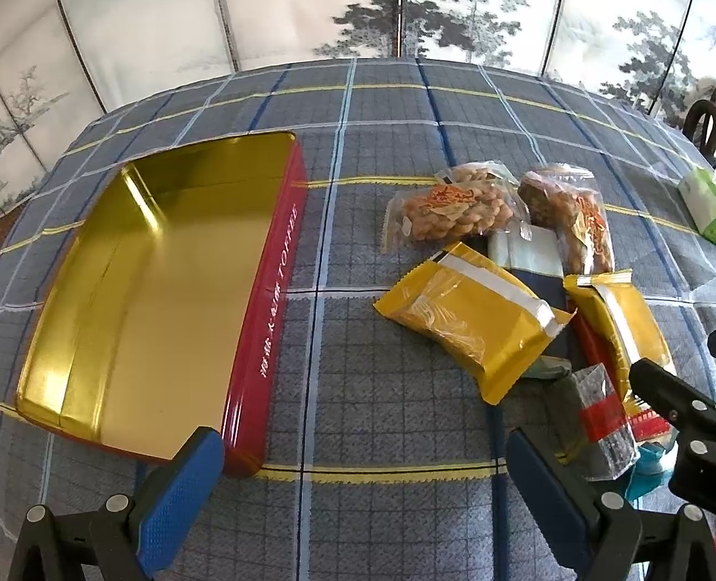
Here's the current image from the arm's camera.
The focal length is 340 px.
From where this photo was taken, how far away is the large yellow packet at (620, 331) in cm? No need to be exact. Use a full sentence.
The large yellow packet at (620, 331) sits 15 cm from the camera.
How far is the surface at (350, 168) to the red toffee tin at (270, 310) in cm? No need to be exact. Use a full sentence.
The distance of the surface at (350, 168) from the red toffee tin at (270, 310) is about 16 cm.
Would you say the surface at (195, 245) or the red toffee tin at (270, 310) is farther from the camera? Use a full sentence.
Of the surface at (195, 245) and the red toffee tin at (270, 310), the more distant from the viewpoint is the surface at (195, 245).
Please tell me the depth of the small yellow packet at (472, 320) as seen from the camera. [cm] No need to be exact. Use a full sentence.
The camera is separated from the small yellow packet at (472, 320) by 17 cm.
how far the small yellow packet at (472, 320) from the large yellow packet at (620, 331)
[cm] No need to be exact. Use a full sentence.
The vector from the small yellow packet at (472, 320) to the large yellow packet at (620, 331) has a length of 9 cm.
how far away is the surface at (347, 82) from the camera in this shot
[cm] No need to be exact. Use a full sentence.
Looking through the camera, the surface at (347, 82) is about 40 cm away.
